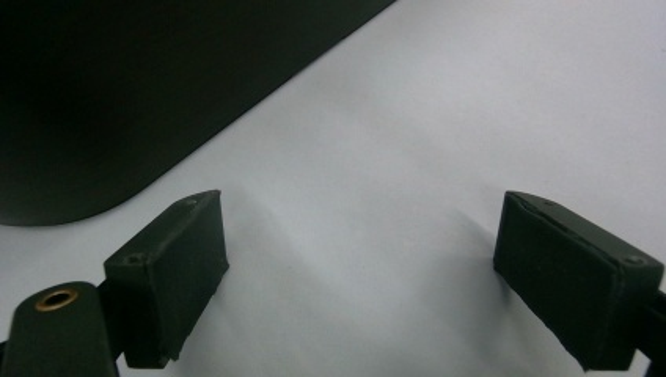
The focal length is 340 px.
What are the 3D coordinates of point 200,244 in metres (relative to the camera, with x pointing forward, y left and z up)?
(0.076, 0.029, -0.012)

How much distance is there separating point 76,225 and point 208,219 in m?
0.06

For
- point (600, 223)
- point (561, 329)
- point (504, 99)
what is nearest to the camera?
point (561, 329)

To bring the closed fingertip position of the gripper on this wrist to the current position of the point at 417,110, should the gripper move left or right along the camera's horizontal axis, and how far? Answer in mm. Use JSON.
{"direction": "right", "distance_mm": 23}

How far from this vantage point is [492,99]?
13.2cm

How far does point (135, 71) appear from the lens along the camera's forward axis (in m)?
0.09

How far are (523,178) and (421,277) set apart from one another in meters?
0.05

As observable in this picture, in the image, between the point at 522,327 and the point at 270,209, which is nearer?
the point at 522,327

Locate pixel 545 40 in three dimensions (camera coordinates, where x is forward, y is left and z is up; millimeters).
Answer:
(148, -94, 66)

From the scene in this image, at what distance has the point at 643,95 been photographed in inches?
5.24

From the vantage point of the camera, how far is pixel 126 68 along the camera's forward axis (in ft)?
0.27

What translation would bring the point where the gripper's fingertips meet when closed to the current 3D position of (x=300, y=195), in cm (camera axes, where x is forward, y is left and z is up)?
(0.0, 1.9, 0.6)

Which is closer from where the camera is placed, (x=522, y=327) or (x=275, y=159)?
(x=522, y=327)

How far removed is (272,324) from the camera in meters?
0.09

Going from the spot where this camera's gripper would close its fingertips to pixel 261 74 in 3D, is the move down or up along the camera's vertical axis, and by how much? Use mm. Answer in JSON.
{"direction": "up", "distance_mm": 49}

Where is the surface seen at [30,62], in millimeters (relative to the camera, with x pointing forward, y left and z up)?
(67, 60, 25)

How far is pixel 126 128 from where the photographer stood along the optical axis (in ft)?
0.30

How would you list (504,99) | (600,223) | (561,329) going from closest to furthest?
1. (561,329)
2. (600,223)
3. (504,99)

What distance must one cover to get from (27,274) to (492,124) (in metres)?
0.16

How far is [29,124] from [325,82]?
94 millimetres

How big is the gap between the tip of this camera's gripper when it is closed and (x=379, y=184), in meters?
0.01

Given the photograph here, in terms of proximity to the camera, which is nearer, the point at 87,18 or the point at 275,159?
the point at 87,18

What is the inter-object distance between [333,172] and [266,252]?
35 millimetres

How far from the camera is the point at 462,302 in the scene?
96mm

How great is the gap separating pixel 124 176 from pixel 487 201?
11.4 centimetres

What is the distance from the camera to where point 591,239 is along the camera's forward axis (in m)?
0.06

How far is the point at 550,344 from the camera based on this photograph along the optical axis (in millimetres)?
84
